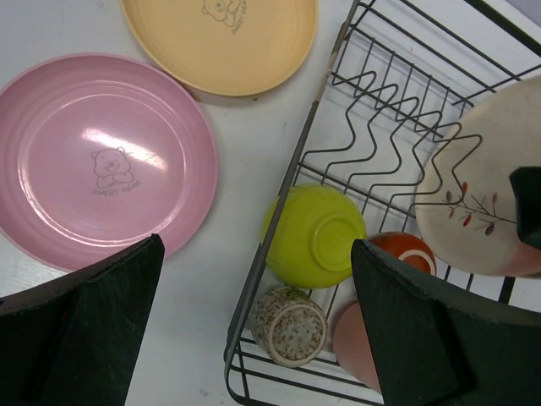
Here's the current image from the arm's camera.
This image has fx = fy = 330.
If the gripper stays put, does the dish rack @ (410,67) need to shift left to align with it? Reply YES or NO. YES.
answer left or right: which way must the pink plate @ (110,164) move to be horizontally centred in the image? Right.
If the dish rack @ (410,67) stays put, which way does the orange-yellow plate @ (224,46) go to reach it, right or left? Right.
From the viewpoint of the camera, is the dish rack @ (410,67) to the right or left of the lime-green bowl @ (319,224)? Right.
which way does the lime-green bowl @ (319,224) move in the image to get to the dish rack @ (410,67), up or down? Up.
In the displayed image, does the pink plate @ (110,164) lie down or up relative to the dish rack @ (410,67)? Down.
